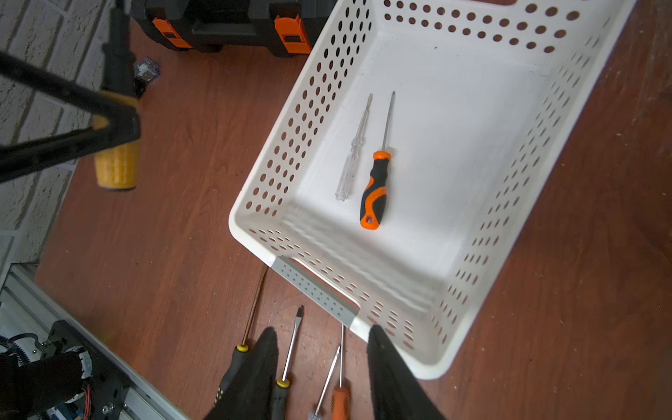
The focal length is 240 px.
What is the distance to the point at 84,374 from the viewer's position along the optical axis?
13.64 inches

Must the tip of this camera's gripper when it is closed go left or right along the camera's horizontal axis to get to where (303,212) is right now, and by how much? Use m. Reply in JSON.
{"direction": "left", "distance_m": 0.024}

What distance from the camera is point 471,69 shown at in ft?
0.83

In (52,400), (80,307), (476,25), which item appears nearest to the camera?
(476,25)

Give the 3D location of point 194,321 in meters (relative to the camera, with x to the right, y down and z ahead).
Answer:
(-0.177, 0.149, 0.321)

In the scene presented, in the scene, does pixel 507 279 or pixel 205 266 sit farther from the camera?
pixel 205 266

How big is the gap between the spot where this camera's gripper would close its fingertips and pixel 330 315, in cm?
18.0

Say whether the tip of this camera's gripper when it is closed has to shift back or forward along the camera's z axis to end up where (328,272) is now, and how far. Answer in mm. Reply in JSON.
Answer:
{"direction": "forward", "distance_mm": 142}

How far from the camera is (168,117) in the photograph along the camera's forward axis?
0.40 m

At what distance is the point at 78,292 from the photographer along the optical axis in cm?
40.4

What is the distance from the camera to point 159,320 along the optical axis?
1.118 ft

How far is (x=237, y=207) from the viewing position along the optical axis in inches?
8.95

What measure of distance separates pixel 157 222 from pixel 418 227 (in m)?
0.38

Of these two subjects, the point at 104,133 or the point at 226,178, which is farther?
the point at 226,178

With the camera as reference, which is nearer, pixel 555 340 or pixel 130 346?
pixel 555 340

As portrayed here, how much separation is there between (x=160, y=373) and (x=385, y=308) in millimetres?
329

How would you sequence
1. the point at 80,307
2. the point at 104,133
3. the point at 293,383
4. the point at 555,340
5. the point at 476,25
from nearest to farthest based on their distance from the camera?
the point at 104,133, the point at 555,340, the point at 476,25, the point at 293,383, the point at 80,307

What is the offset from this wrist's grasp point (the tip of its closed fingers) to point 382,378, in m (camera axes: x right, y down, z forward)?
(0.019, 0.001, -0.020)

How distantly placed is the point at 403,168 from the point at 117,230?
0.47 metres

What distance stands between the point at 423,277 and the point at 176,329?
0.33 m

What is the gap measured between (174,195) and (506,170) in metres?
0.43

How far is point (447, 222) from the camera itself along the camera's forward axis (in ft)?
0.78

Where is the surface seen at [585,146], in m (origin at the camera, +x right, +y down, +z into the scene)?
(0.237, -0.049, 0.213)

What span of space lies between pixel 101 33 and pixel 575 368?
95.2 centimetres

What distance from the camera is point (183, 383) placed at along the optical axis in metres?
0.31

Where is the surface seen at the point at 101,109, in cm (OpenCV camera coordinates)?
(-12.4, -5.0, 13.1)

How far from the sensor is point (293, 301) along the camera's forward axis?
279mm
